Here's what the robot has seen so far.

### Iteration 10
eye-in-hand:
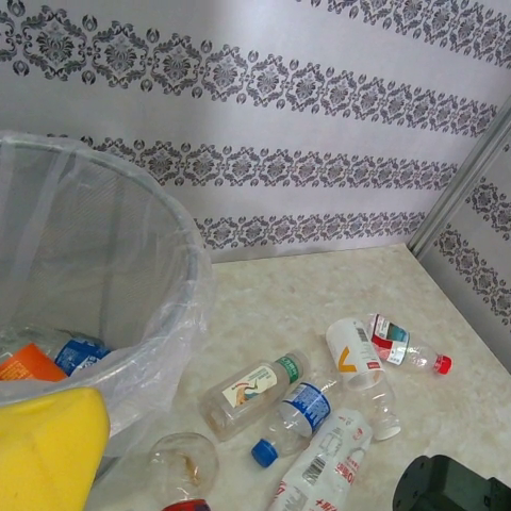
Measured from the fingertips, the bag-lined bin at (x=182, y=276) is 26.7 centimetres away.

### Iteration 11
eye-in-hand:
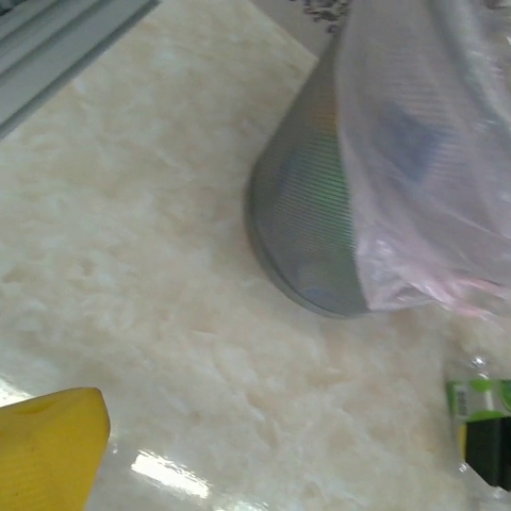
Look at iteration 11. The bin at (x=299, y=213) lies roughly 23.5 centimetres from the fingertips.
